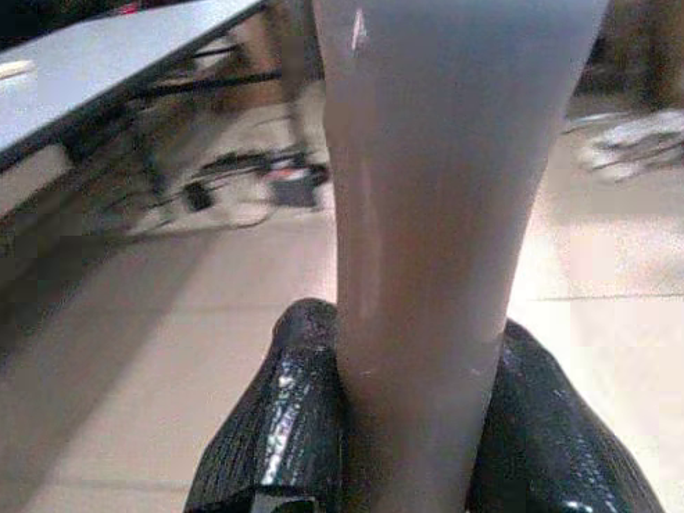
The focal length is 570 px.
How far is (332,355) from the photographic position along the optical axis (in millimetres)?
71

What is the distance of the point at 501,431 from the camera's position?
66 mm

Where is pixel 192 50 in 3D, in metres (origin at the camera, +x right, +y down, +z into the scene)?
(-0.251, -0.346, 0.970)

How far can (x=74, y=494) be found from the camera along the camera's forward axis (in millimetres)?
933

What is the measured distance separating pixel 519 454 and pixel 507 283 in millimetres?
19

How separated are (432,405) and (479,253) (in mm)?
19

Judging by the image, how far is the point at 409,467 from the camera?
0.069m

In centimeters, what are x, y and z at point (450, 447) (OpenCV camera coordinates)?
(1.3, 2.3, 6.8)

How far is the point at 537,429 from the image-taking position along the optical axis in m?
0.062

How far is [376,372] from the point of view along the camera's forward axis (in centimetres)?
6.3

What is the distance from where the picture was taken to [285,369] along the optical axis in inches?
2.68

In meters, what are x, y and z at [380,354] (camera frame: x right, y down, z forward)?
(0.004, 0.011, 0.062)

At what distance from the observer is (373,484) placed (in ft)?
0.239

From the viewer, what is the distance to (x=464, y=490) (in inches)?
2.96
